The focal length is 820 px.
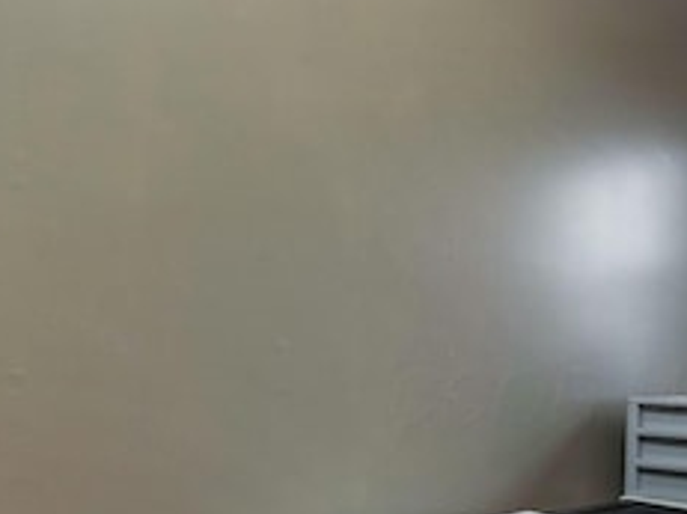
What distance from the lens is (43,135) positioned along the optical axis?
1439mm

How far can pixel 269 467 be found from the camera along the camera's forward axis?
5.14 feet

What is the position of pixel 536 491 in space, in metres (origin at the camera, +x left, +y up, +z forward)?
(-0.48, -0.59, 1.97)

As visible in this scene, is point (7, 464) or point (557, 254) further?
point (557, 254)

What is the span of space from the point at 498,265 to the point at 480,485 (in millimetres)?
526

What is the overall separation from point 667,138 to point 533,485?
1.21 meters

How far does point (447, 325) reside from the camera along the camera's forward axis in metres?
1.85

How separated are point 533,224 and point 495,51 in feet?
1.36

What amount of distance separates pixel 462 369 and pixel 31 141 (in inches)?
36.2

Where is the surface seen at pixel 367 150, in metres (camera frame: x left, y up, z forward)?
(-0.07, 0.21, 1.79)

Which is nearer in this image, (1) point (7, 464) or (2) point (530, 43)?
(1) point (7, 464)

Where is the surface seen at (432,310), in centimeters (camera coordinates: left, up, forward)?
(-20, -12, 183)

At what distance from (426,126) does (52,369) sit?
0.91 m

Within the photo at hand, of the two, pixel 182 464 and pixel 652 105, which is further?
pixel 652 105

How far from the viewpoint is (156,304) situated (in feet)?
4.91

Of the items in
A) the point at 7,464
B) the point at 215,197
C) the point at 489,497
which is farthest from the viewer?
the point at 489,497

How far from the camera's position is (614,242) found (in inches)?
88.8

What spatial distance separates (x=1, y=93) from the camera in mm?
1412

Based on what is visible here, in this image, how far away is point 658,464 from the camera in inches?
79.2

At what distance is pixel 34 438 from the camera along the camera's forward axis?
1.36m

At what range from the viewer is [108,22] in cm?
152

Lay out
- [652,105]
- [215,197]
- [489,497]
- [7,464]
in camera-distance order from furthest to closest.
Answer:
[652,105] > [489,497] > [215,197] > [7,464]

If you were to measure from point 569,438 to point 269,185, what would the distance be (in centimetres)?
100
